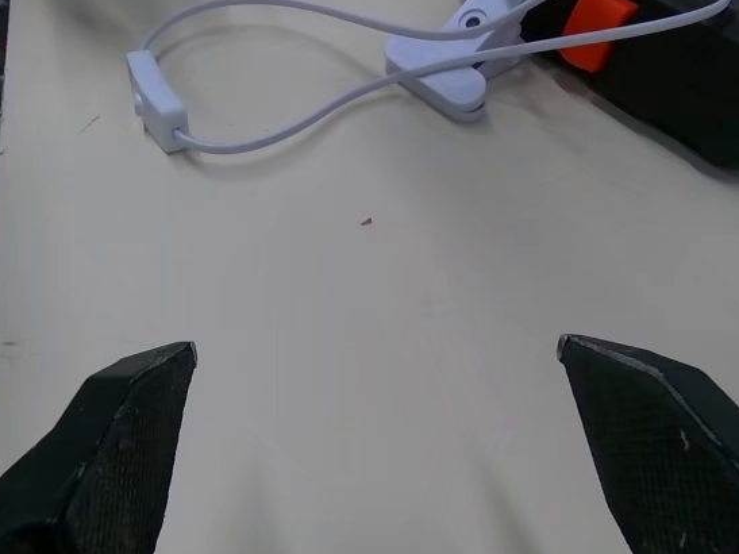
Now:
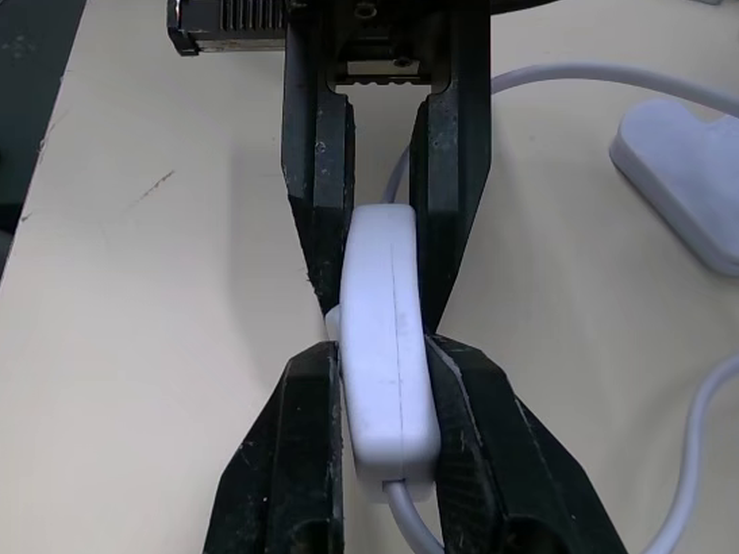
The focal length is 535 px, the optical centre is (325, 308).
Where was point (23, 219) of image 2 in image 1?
[1, 154]
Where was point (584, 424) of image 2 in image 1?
[389, 204]
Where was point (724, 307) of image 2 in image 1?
[469, 139]
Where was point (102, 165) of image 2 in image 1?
[44, 117]
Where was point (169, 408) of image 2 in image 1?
[125, 232]
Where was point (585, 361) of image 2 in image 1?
[386, 175]
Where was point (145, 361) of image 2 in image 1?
[103, 212]
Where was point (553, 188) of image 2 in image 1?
[352, 92]
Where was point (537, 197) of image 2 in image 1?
[342, 98]
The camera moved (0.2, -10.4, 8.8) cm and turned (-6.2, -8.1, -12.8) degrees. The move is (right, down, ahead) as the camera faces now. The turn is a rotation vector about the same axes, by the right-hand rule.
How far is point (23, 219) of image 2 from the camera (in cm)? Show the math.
In image 1: (1, 154)
Lens distortion: small
With the camera's turn undone = (1, 154) rotated by (6.2, 8.1, 12.8) degrees = (131, 43)
Parallax in y = 43 - 219 = -176 px
Pixels from centre = 43 - 308 = -265 px
Depth = (focal length × move down - pixels from centre × move ahead) / parallax = (535 × (-10.4) - (-265) × 8.8) / (-176) = (-5564 - (-2332)) / (-176) = -3232 / (-176) = 18.4 cm
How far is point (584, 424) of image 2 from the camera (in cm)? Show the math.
In image 1: (389, 204)
Lens distortion: small
With the camera's turn undone = (389, 204) rotated by (6.2, 8.1, 12.8) degrees = (499, 165)
Parallax in y = 165 - 424 = -259 px
Pixels from centre = 165 - 308 = -143 px
Depth = (focal length × move down - pixels from centre × move ahead) / parallax = (535 × (-10.4) - (-143) × 8.8) / (-259) = (-5564 - (-1258.4)) / (-259) = -4305.6 / (-259) = 16.6 cm
